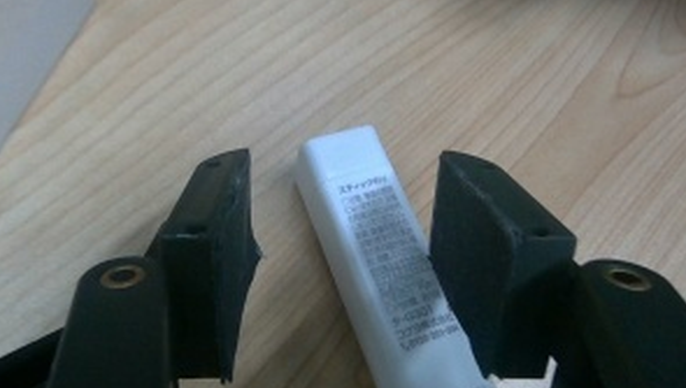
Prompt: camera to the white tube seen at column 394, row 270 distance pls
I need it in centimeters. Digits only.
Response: 11.0

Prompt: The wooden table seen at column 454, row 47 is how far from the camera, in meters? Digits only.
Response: 0.168

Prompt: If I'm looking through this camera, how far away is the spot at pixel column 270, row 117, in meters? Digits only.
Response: 0.144

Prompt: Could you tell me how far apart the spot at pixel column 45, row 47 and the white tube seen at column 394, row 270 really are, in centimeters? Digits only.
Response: 11.0

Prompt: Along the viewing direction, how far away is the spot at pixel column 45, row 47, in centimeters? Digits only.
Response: 13.0

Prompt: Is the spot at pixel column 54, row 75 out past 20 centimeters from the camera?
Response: No

